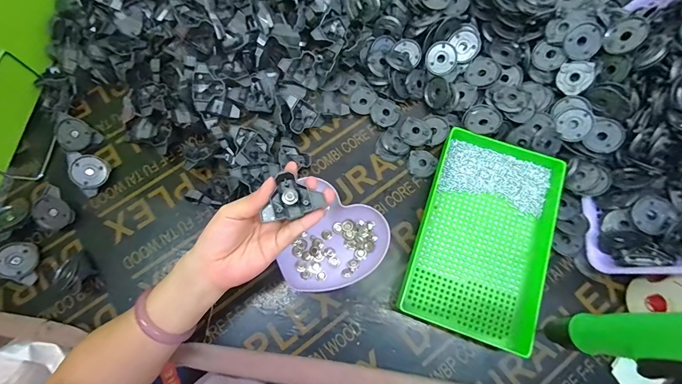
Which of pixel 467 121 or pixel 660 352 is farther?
pixel 467 121

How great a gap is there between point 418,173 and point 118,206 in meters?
0.41

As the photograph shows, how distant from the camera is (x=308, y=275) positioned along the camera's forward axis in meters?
0.42

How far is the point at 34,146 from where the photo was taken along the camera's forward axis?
1.501 feet

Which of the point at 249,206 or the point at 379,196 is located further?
the point at 379,196

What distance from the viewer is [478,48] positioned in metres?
0.48

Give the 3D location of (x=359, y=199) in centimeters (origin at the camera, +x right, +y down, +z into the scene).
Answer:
(2.4, 1.0, 45.9)

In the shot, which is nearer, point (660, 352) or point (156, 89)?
point (660, 352)

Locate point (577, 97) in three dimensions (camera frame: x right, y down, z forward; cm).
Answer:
(30.2, -12.0, 45.2)

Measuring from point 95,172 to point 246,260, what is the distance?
0.28 metres

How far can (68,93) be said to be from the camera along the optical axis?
1.517 feet

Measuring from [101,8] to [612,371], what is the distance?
2.687 feet

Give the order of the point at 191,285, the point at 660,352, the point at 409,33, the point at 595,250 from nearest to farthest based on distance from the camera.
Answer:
the point at 660,352
the point at 191,285
the point at 595,250
the point at 409,33

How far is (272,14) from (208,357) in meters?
0.47

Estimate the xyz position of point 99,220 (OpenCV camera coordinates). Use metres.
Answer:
(-0.319, 0.037, 0.429)

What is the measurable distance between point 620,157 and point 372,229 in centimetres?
32.9

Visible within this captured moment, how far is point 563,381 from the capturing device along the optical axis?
1.314 feet

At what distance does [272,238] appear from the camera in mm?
323

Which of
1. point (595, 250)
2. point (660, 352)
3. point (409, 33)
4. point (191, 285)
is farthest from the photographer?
point (409, 33)

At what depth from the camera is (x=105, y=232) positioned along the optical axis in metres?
0.42

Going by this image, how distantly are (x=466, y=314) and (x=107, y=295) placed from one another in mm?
441

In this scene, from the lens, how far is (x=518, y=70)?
47.9cm

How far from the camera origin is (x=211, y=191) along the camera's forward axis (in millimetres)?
443
